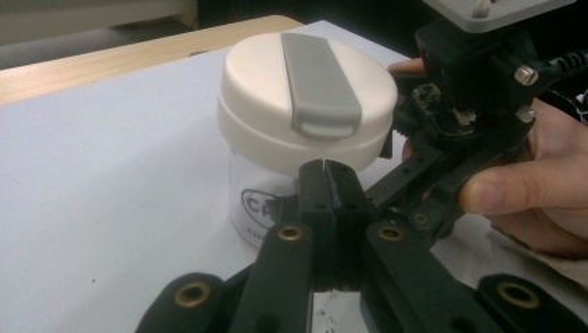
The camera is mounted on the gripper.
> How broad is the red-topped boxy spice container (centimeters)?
I can't tell, because I don't see any red-topped boxy spice container.
